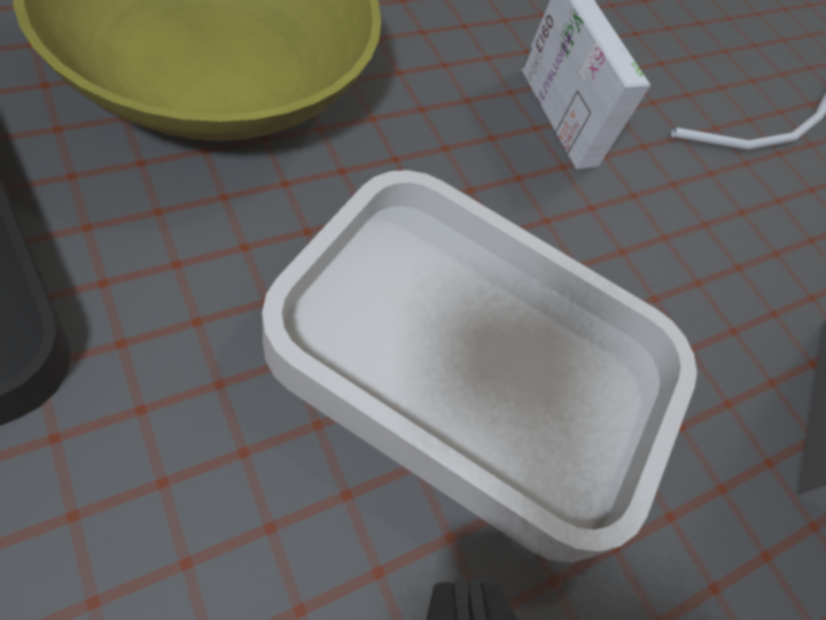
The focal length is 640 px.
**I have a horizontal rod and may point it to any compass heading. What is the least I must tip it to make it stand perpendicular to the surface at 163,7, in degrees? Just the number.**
61

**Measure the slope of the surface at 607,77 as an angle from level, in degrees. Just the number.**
90

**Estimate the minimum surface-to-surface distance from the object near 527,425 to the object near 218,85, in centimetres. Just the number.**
2.8

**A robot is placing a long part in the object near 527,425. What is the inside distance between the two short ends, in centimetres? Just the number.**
10.9

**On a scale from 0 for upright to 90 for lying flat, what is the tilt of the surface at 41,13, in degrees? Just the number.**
27

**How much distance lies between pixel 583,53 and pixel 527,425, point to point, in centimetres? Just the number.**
14.0

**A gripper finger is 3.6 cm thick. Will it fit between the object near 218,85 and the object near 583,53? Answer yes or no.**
yes

